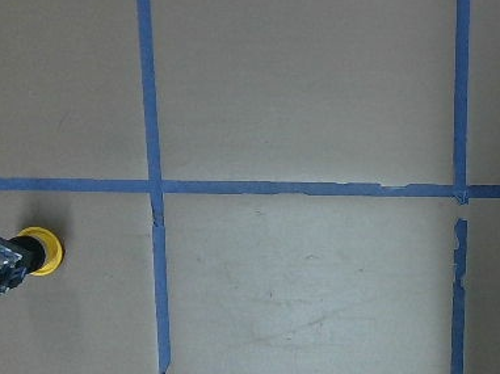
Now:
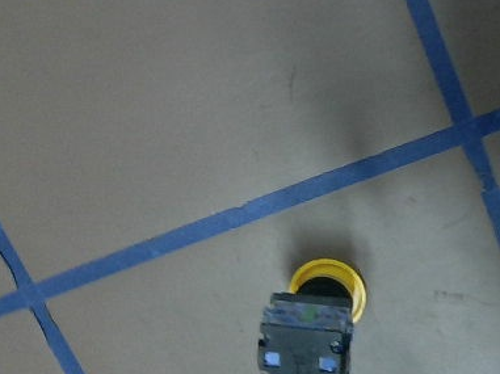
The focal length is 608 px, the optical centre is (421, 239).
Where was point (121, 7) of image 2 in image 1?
out of view
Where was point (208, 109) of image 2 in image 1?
[8, 115]
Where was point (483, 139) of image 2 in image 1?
[162, 196]
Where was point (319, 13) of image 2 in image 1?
[92, 89]
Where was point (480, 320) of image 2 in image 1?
[127, 303]
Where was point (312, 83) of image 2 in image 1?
[74, 125]
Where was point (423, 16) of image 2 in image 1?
[150, 114]
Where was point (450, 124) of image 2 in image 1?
[146, 179]
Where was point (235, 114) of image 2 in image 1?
[23, 125]
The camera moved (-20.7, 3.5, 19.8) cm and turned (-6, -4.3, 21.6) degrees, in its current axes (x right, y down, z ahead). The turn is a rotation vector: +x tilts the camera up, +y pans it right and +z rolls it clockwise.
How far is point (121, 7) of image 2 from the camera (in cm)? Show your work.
Match in image 1: out of view, so can't triangulate
Depth ≈ 28.0 cm
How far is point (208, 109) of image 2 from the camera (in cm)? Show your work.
Match in image 1: (8, 115)
Lens distortion: small
Without the rotation = (8, 115) rotated by (6, 4.3, -21.6) degrees = (39, 205)
Parallax in x = 39 - 208 = -169 px
Pixels from centre = 39 - 421 = -382 px
Depth = (focal length × move right - pixels from centre × move ahead) / parallax = (608 × (-20.7) - (-382) × 19.8) / (-169) = (-12585.6 - (-7563.6)) / (-169) = -5022 / (-169) = 29.7 cm
